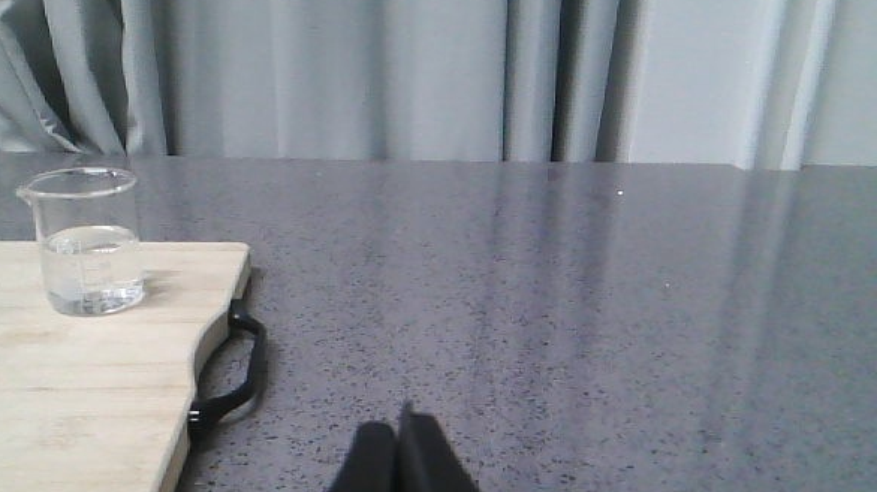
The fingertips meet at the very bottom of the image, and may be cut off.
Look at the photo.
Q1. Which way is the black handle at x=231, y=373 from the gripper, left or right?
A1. Left.

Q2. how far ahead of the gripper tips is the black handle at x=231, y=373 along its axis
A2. 21cm.

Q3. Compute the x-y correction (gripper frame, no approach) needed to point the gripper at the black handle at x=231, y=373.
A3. 8cm to the left, 9cm down.

